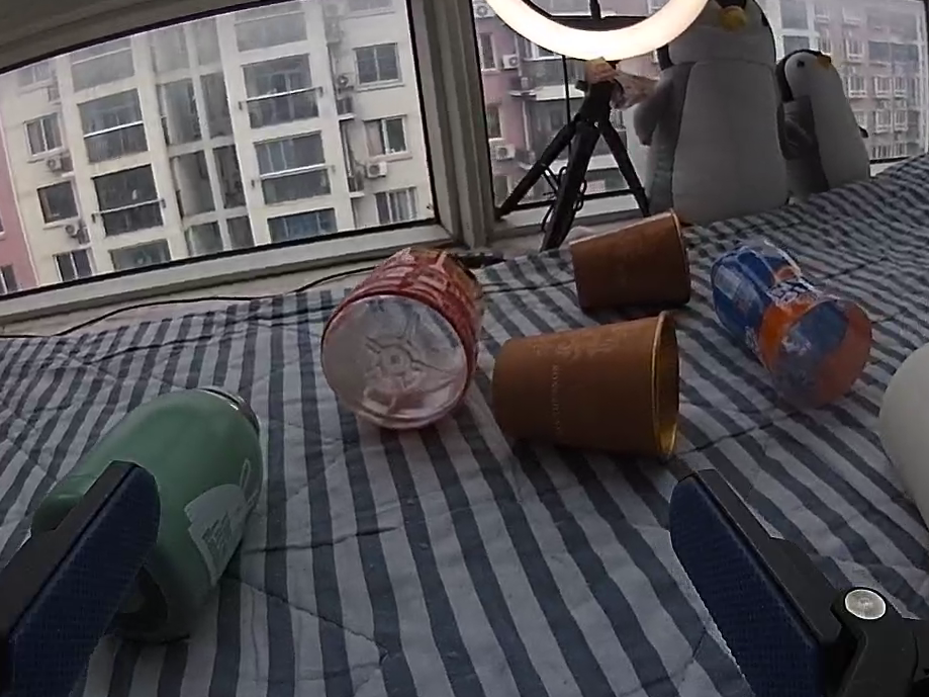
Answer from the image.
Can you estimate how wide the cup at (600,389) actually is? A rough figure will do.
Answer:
around 6 cm
